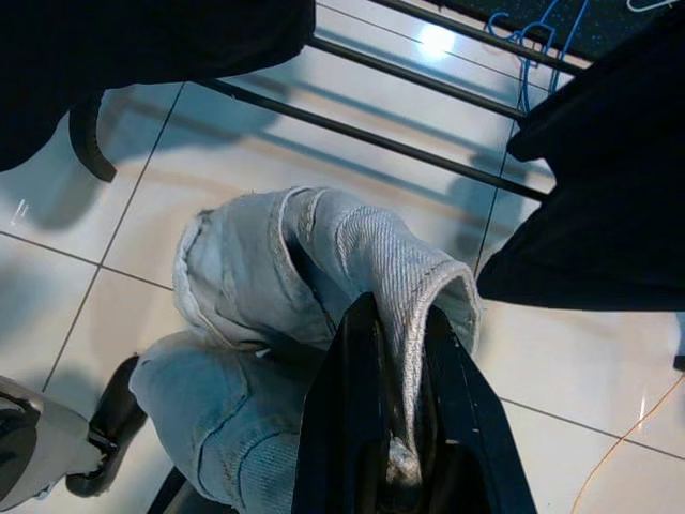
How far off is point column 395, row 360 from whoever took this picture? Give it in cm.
About 8 cm
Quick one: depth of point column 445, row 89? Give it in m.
About 0.64 m
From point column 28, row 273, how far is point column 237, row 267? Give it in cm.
About 68 cm
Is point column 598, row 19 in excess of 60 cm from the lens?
Yep
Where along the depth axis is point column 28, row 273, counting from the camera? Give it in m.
About 0.66 m
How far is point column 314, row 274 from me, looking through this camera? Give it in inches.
About 5 in
